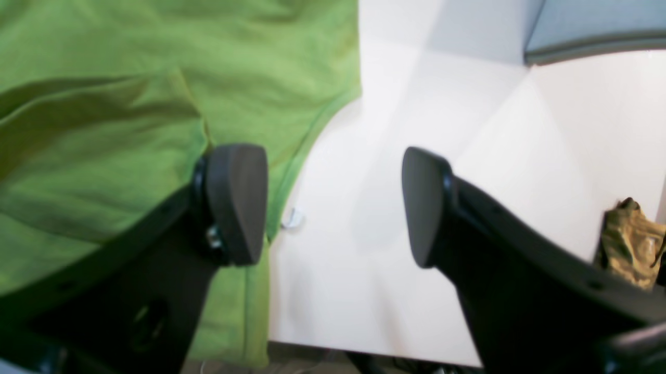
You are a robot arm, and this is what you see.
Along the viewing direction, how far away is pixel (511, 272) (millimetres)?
63 millimetres
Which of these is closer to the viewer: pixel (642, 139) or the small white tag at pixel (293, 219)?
the small white tag at pixel (293, 219)
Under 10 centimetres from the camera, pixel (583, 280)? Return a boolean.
true
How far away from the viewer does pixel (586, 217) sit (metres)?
0.470 metres
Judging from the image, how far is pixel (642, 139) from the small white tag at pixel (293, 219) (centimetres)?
70.8 centimetres
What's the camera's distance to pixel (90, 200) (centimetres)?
15.6 centimetres
